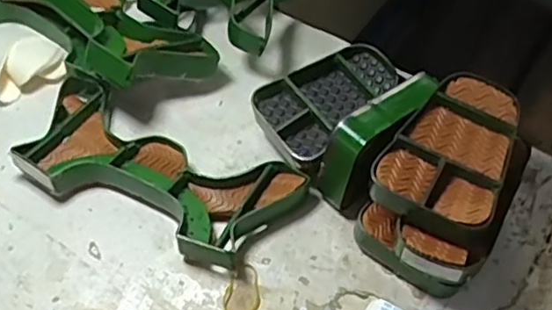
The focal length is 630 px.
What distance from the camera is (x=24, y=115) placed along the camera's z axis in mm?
668

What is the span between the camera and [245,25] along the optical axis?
74.9 cm

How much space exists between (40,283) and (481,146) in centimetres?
39.7

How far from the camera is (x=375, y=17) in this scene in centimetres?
128.9

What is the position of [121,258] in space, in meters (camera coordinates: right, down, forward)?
(-0.137, 0.092, 0.581)

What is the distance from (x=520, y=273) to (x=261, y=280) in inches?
9.26

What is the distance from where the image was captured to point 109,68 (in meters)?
0.609

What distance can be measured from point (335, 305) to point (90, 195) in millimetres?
253

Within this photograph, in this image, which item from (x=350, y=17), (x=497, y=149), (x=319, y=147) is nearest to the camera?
(x=497, y=149)

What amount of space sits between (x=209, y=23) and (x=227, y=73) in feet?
0.280

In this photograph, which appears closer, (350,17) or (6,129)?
(6,129)

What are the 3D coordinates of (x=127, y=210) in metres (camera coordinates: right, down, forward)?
(-0.139, 0.052, 0.613)

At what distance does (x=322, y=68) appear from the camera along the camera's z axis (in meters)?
0.641

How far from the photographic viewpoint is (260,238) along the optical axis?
58.7 cm

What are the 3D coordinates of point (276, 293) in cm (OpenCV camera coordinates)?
(0.1, 12.1, 55.7)

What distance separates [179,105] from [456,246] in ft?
1.085

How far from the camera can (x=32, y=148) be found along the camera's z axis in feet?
1.998

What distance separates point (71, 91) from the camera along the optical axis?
2.184 ft

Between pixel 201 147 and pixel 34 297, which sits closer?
pixel 34 297

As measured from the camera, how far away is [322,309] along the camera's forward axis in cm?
54.6

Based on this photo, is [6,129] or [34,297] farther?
[6,129]

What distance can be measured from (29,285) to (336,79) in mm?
339

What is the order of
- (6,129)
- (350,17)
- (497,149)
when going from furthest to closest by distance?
(350,17) > (6,129) > (497,149)
